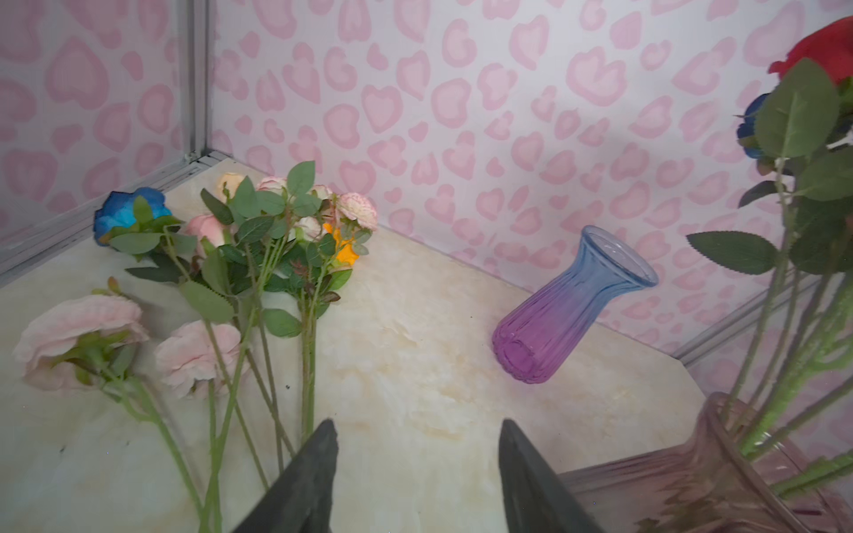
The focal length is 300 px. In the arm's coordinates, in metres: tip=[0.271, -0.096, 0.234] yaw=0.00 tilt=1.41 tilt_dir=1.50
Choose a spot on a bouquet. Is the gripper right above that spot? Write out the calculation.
Bouquet: pixel (280, 237)
Where the gripper would land: below the picture
Gap right in the picture ≈ -0.112 m
Gap up in the picture ≈ 0.296 m
Picture right, in the arm's axes = (cos(yaw), sin(yaw)) = (cos(0.00), sin(0.00)) = (1.000, 0.000)
Picture up, in the arm's axes = (-sin(yaw), cos(yaw)) = (0.000, 1.000)
Move = gap right × picture right + gap up × picture up = -0.112 × (1.000, 0.000) + 0.296 × (0.000, 1.000) = (-0.112, 0.296) m
New position = tip + move = (0.271, -0.096) + (-0.112, 0.296) = (0.159, 0.200) m
Distance to move = √((-0.112)² + 0.296²) = 0.316 m
Lined up (within 0.02 m)? 0.316 ≥ 0.02, so no
